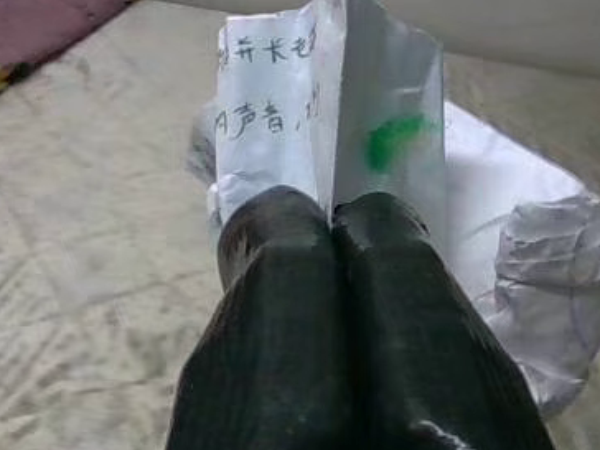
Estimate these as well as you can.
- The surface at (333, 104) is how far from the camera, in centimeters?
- 11.3cm
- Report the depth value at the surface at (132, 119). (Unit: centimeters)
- 89.7cm
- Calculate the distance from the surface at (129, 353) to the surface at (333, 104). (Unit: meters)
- 0.496m
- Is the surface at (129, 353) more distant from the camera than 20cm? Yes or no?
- yes
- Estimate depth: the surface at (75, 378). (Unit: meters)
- 0.540m
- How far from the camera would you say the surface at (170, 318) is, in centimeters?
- 60.8cm
